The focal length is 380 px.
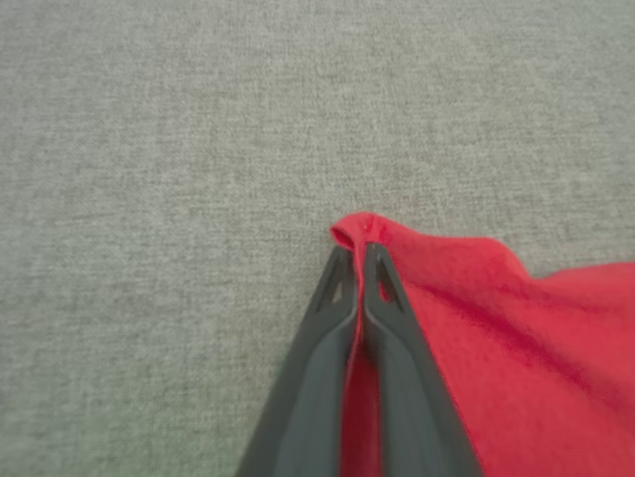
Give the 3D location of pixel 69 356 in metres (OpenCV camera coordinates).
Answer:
(-0.055, 0.026, 0.089)

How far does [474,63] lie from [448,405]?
110mm

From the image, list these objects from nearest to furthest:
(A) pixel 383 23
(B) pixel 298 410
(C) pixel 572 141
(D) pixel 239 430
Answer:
(B) pixel 298 410 → (D) pixel 239 430 → (C) pixel 572 141 → (A) pixel 383 23

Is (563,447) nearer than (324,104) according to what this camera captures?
Yes

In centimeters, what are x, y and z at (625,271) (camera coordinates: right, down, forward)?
(8.1, 0.9, 9.3)

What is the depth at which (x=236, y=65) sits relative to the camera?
0.122 m

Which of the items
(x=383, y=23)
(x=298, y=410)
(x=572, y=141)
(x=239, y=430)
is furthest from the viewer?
(x=383, y=23)

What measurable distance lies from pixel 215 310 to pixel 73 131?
6.9cm

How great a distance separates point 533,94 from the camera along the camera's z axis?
11.7 centimetres

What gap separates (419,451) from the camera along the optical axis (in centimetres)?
5.6

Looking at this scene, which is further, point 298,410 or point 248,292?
point 248,292

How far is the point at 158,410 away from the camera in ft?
0.275

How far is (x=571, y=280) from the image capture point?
0.092 metres

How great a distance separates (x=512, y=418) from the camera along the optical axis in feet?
0.264

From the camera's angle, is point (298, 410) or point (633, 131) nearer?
point (298, 410)

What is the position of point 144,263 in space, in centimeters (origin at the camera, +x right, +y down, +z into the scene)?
(-4.2, 0.6, 9.6)

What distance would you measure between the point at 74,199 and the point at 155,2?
8.0 cm

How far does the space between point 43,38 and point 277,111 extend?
85 mm

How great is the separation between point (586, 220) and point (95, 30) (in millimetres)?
164

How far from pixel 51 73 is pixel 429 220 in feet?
0.405

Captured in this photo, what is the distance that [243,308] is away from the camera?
91 mm

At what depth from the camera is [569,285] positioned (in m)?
0.091

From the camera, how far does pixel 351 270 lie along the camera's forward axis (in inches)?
3.59
